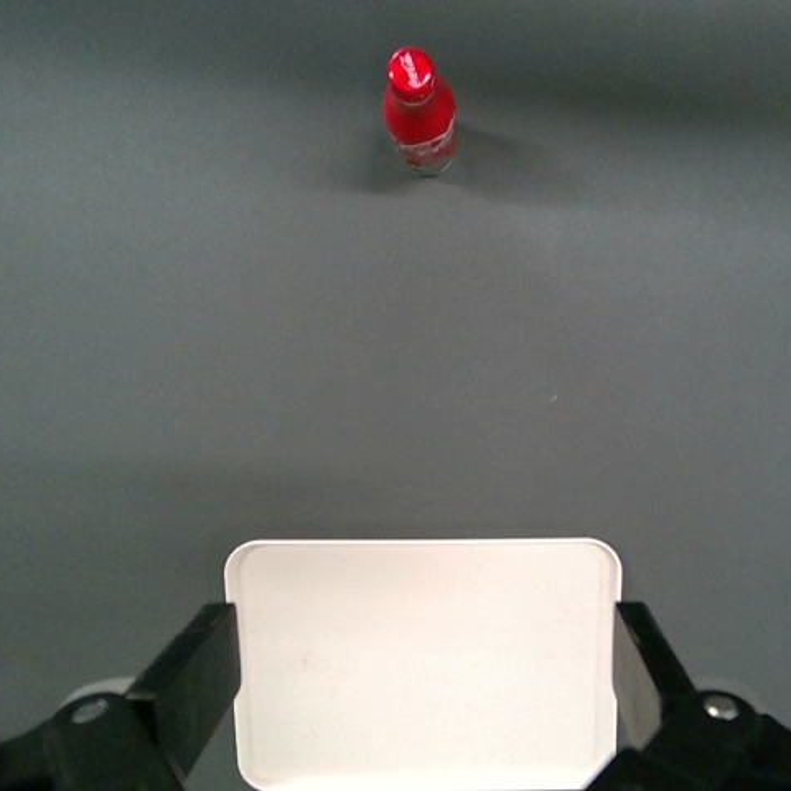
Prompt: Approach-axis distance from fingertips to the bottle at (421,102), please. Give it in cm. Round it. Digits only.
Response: 27

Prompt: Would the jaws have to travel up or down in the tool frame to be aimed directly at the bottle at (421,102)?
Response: up

